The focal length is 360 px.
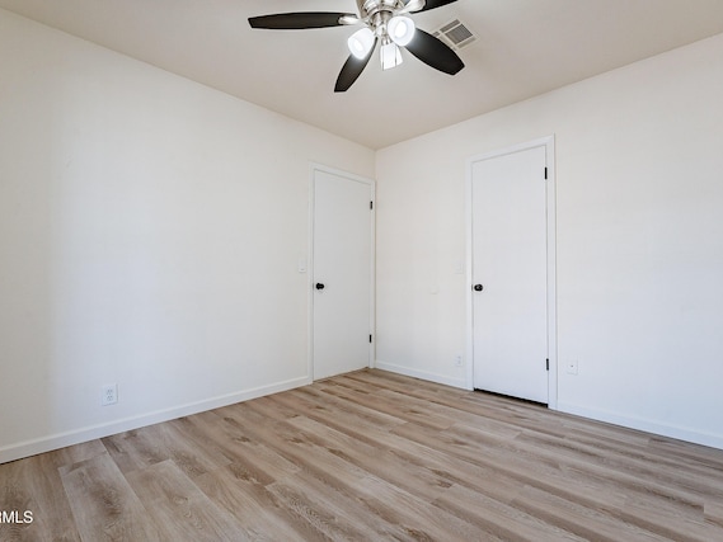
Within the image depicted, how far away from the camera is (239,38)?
91.9 inches

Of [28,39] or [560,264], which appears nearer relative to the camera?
[28,39]

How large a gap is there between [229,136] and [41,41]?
1.25 meters

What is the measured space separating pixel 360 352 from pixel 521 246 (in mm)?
2048

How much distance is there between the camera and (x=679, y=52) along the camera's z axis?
2514 mm

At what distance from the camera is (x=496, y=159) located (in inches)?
133

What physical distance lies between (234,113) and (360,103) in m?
1.09

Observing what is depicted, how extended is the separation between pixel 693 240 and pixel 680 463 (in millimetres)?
1374

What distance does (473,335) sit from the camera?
3.48 meters

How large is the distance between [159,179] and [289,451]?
2105 mm

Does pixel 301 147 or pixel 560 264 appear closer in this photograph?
pixel 560 264

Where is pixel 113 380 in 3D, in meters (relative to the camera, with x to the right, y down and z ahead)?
(-1.67, 0.74, 2.40)

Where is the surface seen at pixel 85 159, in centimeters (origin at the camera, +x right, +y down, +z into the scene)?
(-180, -73, 231)

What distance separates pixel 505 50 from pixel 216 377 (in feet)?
10.5

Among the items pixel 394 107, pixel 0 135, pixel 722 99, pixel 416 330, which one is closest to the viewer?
pixel 0 135

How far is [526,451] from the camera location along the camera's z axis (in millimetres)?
2270

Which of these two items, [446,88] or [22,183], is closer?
[22,183]

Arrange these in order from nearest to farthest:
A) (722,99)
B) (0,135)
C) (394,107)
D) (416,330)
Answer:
(0,135), (722,99), (394,107), (416,330)

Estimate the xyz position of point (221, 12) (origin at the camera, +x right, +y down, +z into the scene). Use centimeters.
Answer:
(-82, -151, 210)

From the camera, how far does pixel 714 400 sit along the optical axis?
2.37 metres

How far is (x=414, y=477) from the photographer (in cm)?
194

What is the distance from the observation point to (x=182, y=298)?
2.74 meters

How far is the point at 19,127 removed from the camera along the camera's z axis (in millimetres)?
2085
